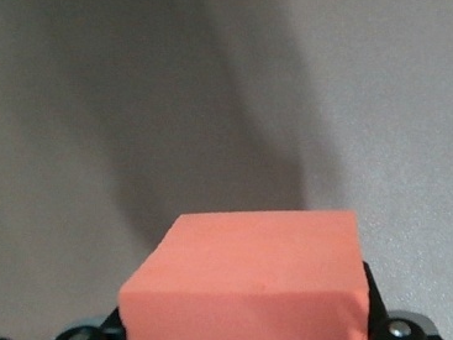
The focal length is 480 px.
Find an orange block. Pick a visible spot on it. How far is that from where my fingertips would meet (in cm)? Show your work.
Where the fingertips would meet: pixel (258, 281), depth ≈ 16.4 cm
Orange block: pixel (245, 309), depth ≈ 11.1 cm
Ahead = object depth - fingertip depth = 11.1 - 16.4 = -5.3 cm
Right of the fingertips ≈ 0.0 cm
Down from the fingertips ≈ -1.2 cm
Total distance = sqrt(ahead^2 + right^2 + down^2) = sqrt((-5.3)^2 + 0.0^2 + (-1.2)^2) = 5.4 cm
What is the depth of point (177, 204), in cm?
21.7
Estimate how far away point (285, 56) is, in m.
0.215
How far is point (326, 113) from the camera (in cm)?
21.5
